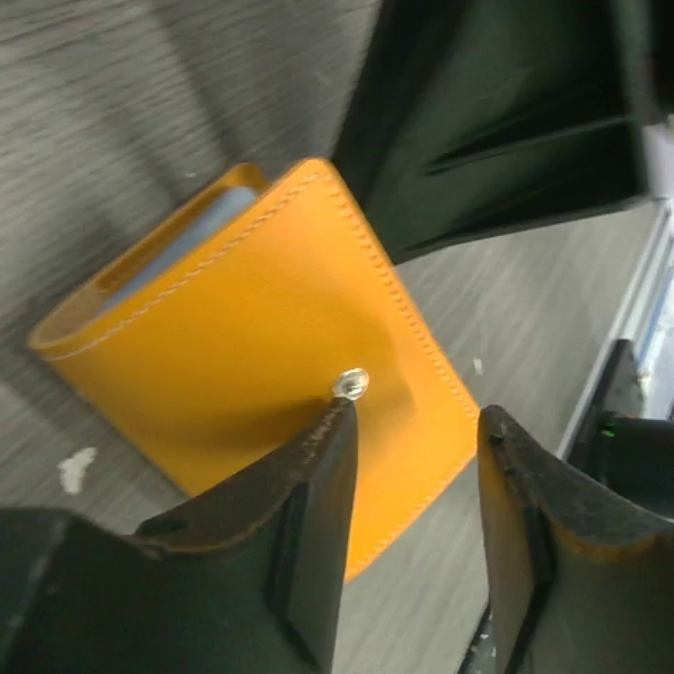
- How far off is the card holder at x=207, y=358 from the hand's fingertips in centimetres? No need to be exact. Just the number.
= 5
